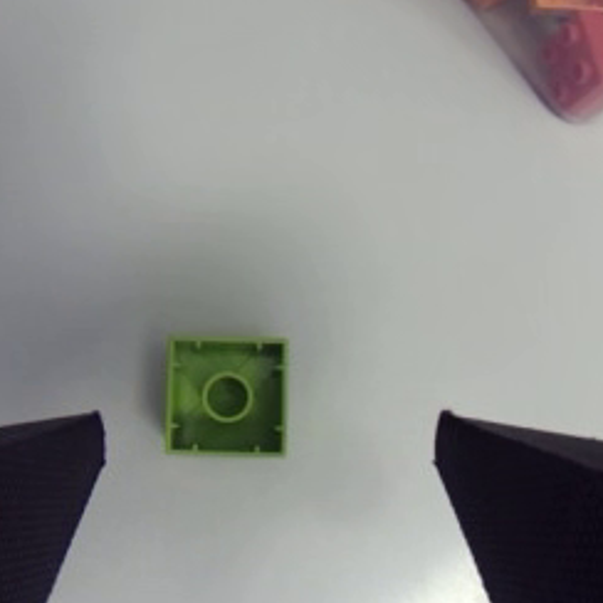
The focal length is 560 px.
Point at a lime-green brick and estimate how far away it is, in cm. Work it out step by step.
Position in the image: (228, 401)
Edges: (164, 396), (285, 396)
Size in pixels = 285 − 164 = 121 px
True size ≈ 3.3 cm
Distance from the camera = focal length × true size ÷ size in pixels = 560 × 3.3 ÷ 121 = 15.3 cm
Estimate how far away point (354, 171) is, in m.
0.184
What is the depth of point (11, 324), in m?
0.164
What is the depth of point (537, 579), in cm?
6.6
